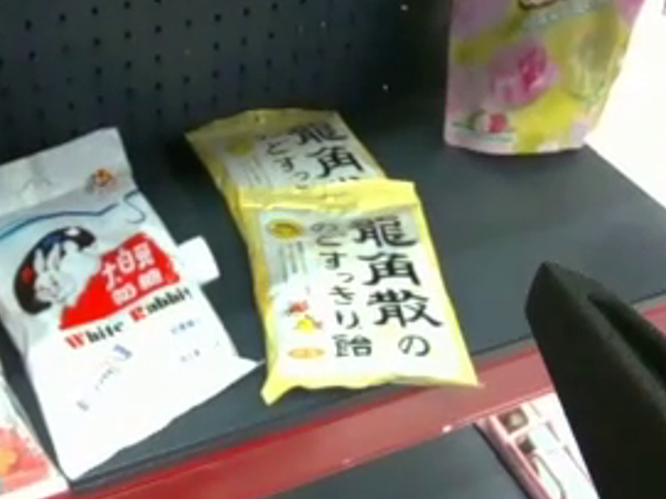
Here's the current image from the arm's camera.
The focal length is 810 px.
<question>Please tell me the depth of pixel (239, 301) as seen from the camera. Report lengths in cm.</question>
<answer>54.9 centimetres</answer>
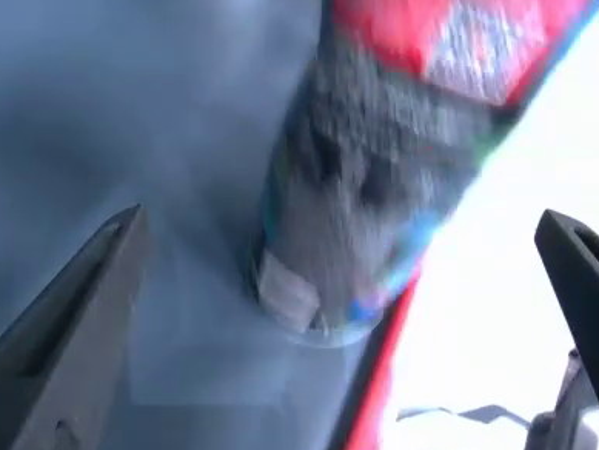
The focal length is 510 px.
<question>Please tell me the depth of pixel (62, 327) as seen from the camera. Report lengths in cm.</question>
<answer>9.0 centimetres</answer>
